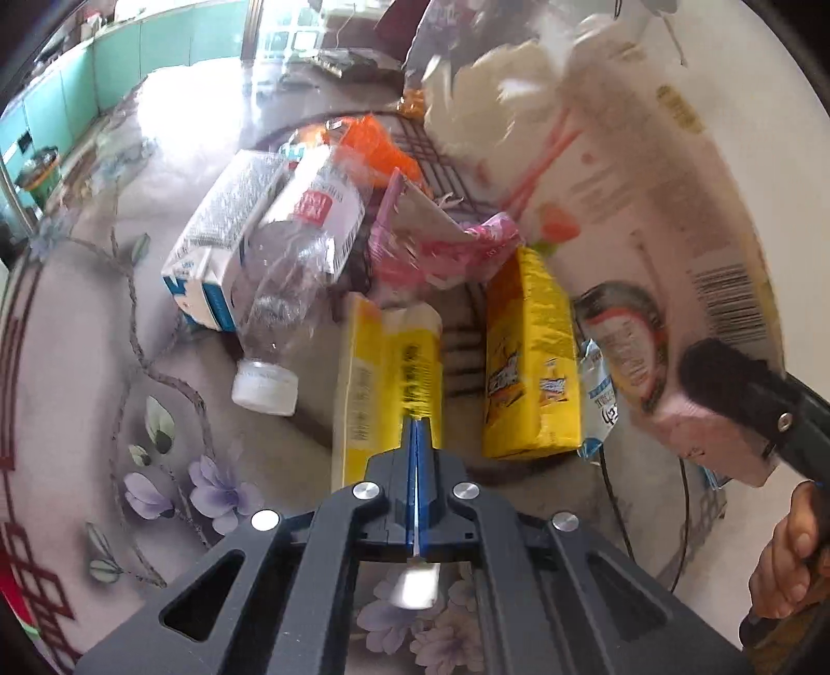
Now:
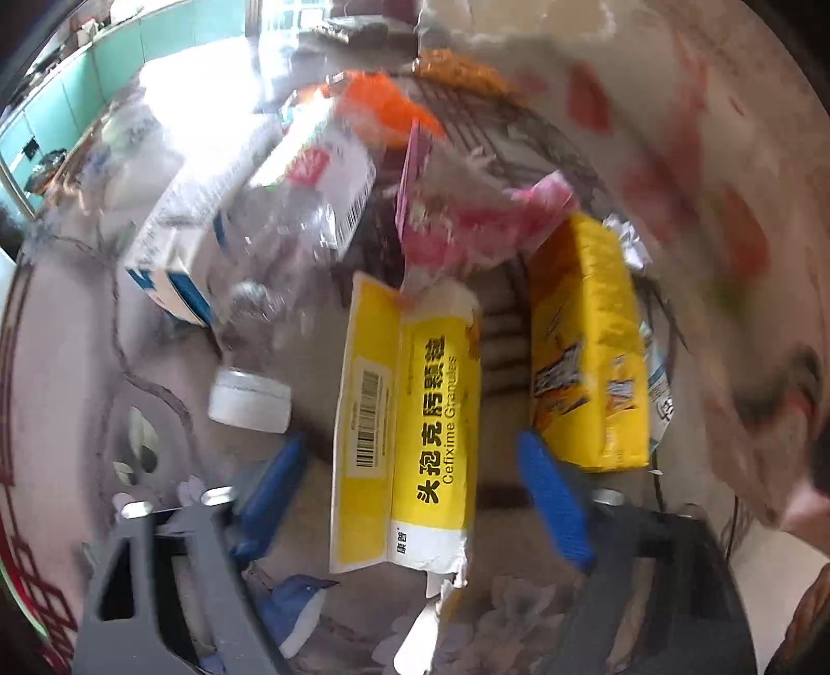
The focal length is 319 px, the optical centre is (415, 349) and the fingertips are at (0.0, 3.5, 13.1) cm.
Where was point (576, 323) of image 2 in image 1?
[517, 335]
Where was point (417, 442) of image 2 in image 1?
[398, 421]
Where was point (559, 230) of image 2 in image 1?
[509, 261]
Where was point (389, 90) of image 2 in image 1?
[378, 137]
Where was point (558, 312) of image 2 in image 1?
[506, 328]
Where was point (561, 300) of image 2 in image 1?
[508, 319]
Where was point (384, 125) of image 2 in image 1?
[372, 169]
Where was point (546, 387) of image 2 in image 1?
[495, 388]
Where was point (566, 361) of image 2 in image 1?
[509, 365]
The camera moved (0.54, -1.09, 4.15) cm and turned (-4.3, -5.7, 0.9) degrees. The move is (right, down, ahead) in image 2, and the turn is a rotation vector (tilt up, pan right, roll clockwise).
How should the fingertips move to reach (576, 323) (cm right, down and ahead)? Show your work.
In image 1: (517, 335)
Lens distortion: too large to triangulate
Depth by eye ≈ 13.8 cm
Right of the camera ≈ 7.7 cm
Down from the camera ≈ -1.2 cm
Offset = (right, down, depth) - fingertips = (7.7, -1.2, 13.8) - (0.0, 3.5, 13.1) = (7.7, -4.7, 0.7) cm
Between the fingers? no
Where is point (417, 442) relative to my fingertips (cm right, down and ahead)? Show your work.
In image 1: (398, 421)
Lens distortion: small
Without the rotation = (398, 421) rotated by (4.3, 5.7, -0.9) degrees = (431, 396)
Disparity in y = 396 - 442 = -46 px
Pixels from centre = 396 - 349 = 47 px
Depth = (focal length × move down - pixels from centre × move ahead) / disparity = (319 × (-1.09) - 47 × 4.15) / (-46) = (-347.71 - 195.05) / (-46) = -542.76 / (-46) = 11.8 cm
Right of the camera = (x - centre x) × depth / focal length = (417 - 415) × 11.8 / 319 = 0.1 cm
Down from the camera = (y - centre y) × depth / focal length = (442 - 349) × 11.8 / 319 = 3.4 cm
Offset = (right, down, depth) - fingertips = (0.1, 3.4, 11.8) - (0.0, 3.5, 13.1) = (0.1, -0.1, -1.3) cm
Between the fingers? yes
